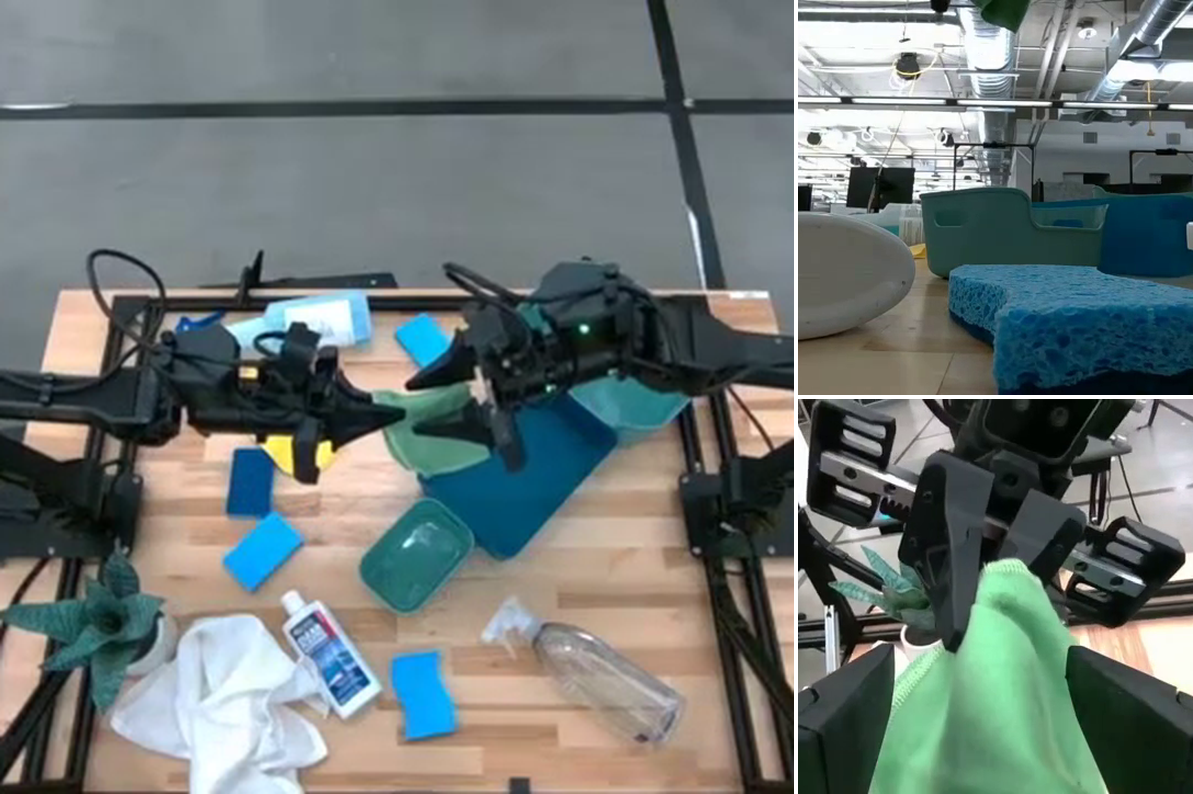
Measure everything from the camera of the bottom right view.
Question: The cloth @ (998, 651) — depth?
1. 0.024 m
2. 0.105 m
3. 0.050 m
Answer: 2

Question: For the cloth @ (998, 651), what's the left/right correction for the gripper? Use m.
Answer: 0.004 m right

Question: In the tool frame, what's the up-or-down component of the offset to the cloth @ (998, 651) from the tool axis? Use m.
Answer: 0.004 m up

